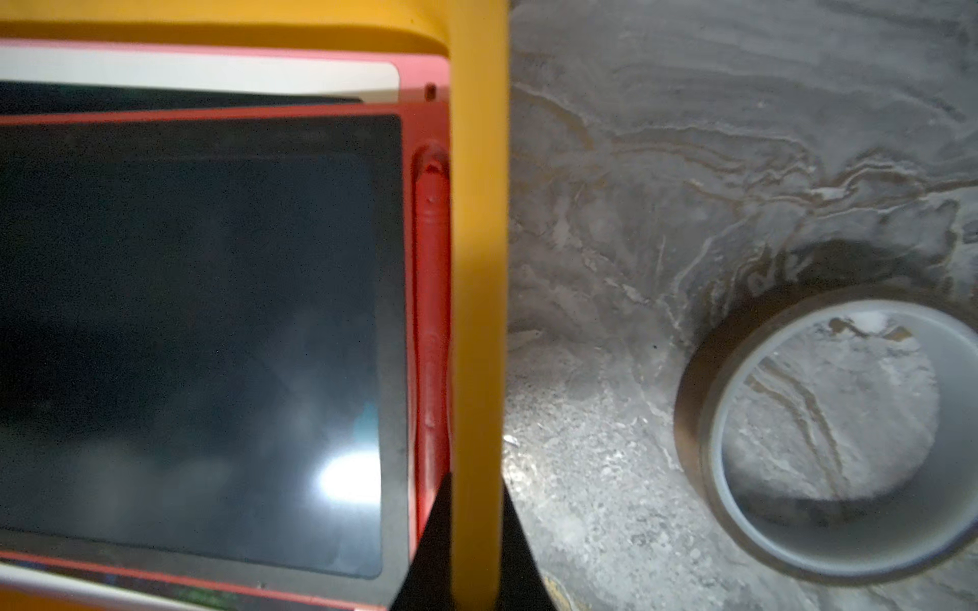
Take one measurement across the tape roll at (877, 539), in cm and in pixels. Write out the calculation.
Real size ≈ 9.1 cm
Edge pixels: (825, 292), (825, 582)
Size in pixels = 582 - 292 = 290 px
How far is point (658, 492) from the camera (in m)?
0.128
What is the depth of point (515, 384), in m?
0.126
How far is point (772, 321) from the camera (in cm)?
10.4
